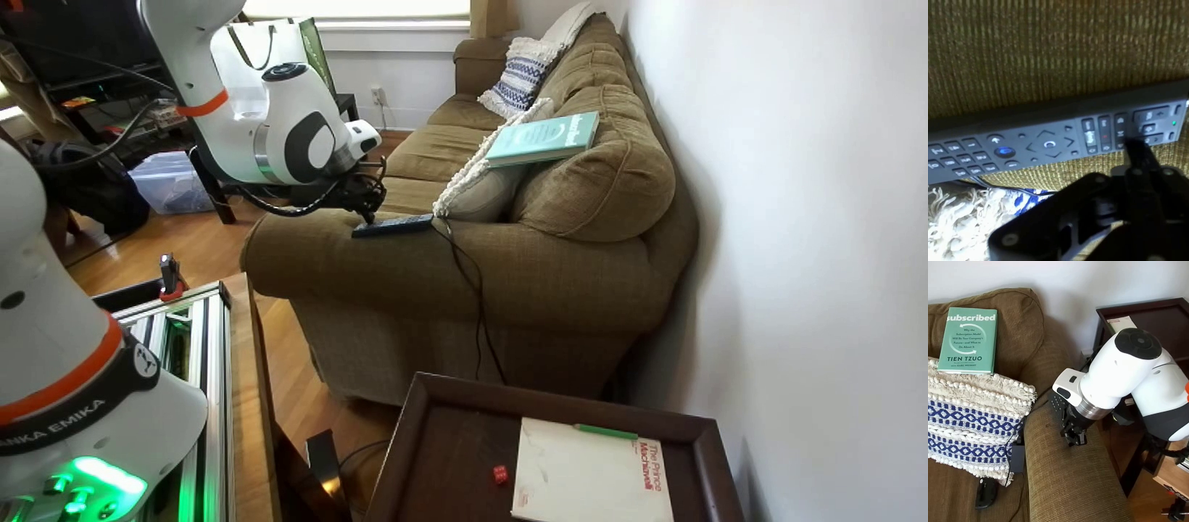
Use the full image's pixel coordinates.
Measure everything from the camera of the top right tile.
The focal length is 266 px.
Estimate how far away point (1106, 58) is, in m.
0.142
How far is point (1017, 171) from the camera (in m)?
0.204
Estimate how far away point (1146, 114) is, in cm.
14.4
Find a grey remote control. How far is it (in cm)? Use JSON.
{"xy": [1038, 140], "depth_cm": 14.9}
